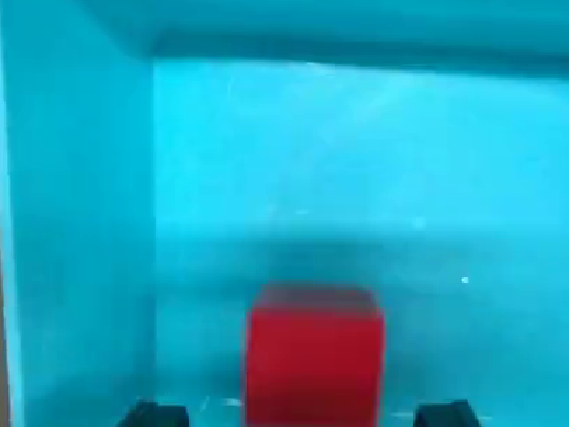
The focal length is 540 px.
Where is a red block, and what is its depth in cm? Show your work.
Location: (314, 363)
Edges: (244, 358), (382, 367)
Span in pixels = sqrt((382 - 244)^2 + (367 - 358)^2) = 138 px
Physical span ≈ 5.5 cm
Distance = focal length * physical span / span in pixels = 540 * 5.5 / 138 = 21.5 cm
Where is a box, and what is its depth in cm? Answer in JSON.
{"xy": [69, 154], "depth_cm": 18.7}
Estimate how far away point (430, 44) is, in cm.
23.5
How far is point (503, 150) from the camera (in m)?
0.246
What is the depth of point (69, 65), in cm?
18.3
